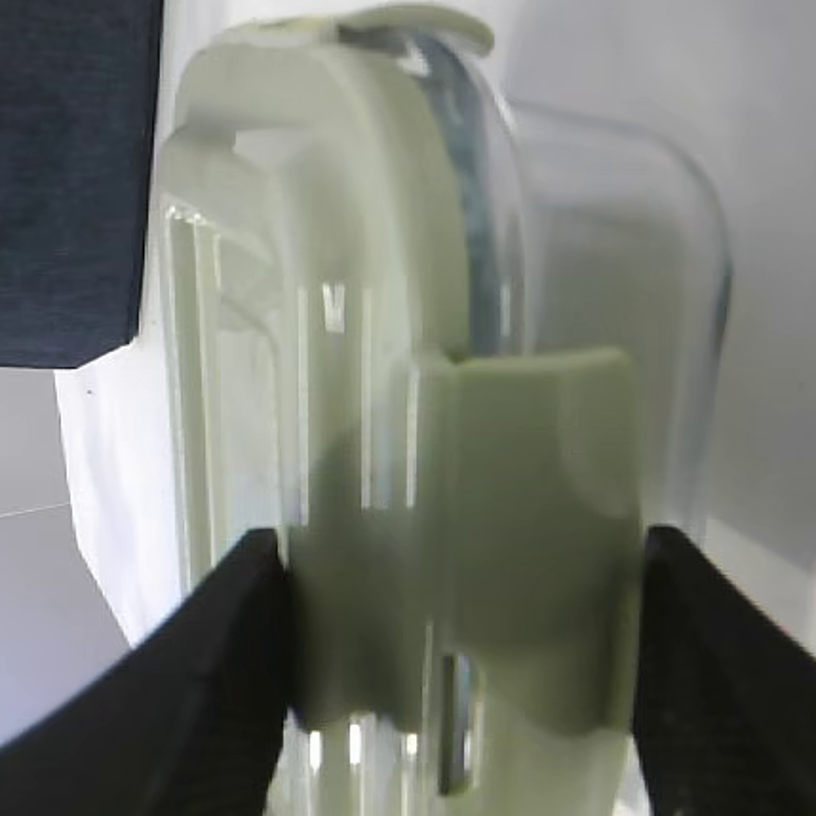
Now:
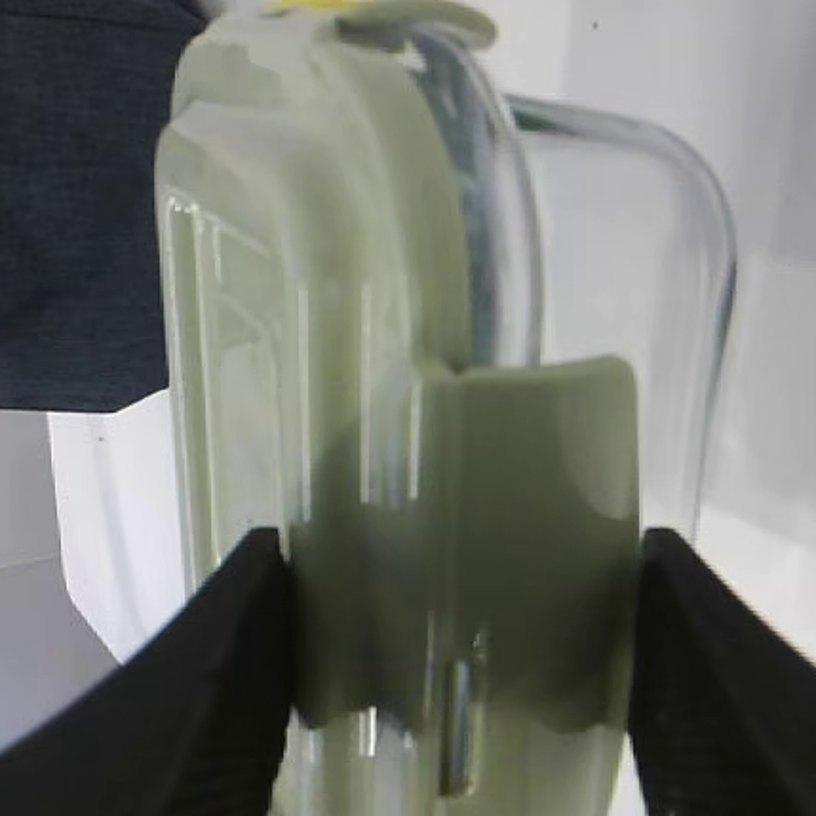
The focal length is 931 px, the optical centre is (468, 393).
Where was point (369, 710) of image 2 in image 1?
moved
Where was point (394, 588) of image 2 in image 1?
moved
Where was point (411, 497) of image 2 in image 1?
moved
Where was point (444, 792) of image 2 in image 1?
moved
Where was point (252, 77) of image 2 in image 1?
moved
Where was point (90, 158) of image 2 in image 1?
[5, 95]
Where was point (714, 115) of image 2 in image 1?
[586, 15]
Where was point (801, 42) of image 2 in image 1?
out of view
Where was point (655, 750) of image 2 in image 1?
on the gripper
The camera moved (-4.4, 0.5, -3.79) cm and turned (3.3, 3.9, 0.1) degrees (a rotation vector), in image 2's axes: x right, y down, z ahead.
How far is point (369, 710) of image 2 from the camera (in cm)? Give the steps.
Same point in image 1: it moved, so can't triangulate
Estimated depth ~ 10.9 cm
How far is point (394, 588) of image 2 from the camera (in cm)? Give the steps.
Same point in image 1: it moved, so can't triangulate
Estimated depth ~ 10.1 cm
